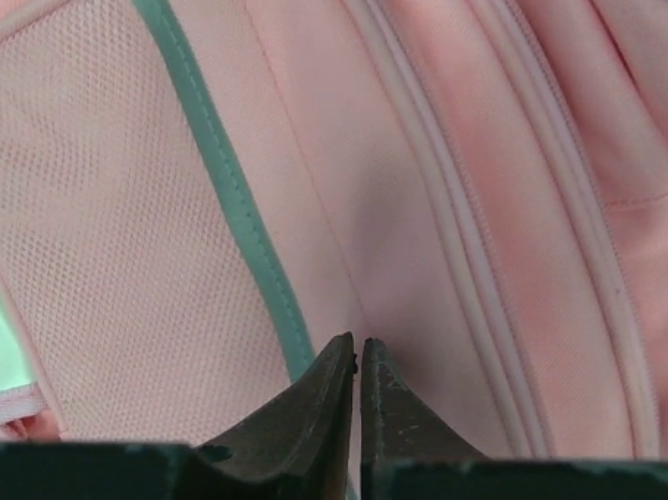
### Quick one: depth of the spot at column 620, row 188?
14.4 centimetres

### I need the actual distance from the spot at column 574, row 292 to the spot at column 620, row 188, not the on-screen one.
2.9 centimetres

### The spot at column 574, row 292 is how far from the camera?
14.4 centimetres

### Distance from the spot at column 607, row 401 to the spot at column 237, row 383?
10.1 centimetres

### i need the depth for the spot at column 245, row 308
16.1 centimetres

